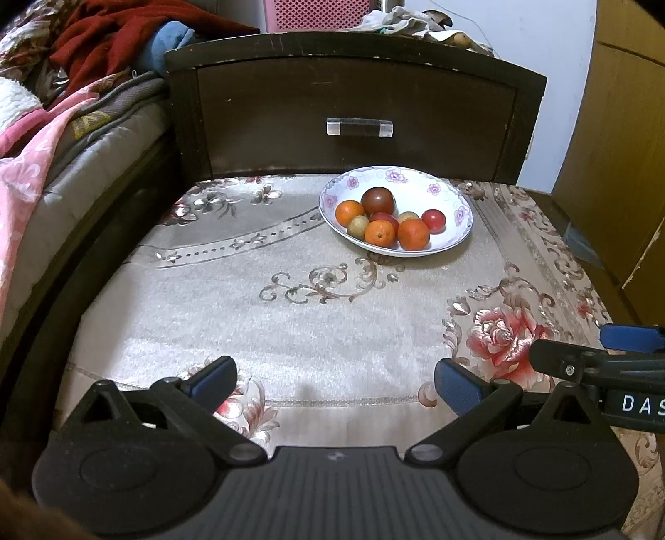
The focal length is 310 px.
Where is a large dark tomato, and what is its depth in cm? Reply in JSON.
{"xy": [377, 199], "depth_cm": 33.8}
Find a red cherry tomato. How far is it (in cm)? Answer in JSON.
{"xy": [435, 220], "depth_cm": 33.5}
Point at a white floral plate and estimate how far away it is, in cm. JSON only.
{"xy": [419, 192], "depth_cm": 39.5}
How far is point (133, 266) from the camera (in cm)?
29.6
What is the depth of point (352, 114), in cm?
37.2
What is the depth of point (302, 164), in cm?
42.8
